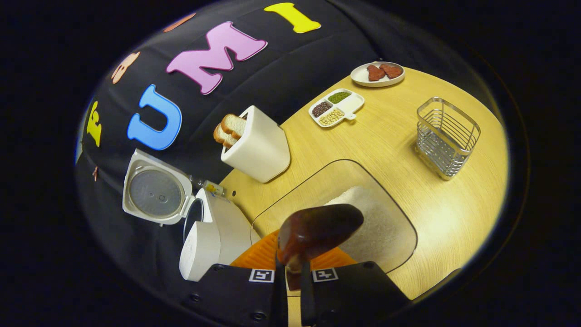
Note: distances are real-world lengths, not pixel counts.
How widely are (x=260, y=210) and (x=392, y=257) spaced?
0.351m

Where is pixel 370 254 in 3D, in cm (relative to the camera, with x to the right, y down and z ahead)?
(12.3, 15.4, 16.2)

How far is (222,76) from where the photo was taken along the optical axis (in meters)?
0.424

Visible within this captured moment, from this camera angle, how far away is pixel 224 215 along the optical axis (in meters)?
0.279

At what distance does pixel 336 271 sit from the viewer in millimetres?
60

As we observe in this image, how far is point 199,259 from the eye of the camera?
14.3cm

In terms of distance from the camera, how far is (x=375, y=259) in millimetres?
152

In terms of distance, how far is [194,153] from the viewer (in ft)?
1.904

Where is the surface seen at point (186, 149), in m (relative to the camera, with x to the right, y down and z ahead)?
(-0.493, -0.096, 0.553)

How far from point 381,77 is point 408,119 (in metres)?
0.228

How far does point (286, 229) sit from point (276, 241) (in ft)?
0.123

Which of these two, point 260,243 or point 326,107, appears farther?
point 326,107

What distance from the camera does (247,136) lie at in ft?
0.987

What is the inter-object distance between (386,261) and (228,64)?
30.88 inches

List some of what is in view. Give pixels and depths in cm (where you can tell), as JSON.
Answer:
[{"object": "clear glass dish", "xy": [290, 200]}, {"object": "wire chopstick holder", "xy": [447, 136]}, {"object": "small plate", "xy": [379, 75], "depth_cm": 31.7}, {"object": "wooden spoon", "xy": [317, 230], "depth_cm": 7.3}, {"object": "toaster", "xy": [256, 146], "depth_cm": 32.0}, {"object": "divided tray", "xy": [336, 107], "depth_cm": 38.5}]

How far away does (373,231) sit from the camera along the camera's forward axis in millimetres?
182

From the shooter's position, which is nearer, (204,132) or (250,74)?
(250,74)

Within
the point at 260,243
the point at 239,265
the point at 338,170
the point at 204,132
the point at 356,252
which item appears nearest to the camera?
the point at 239,265
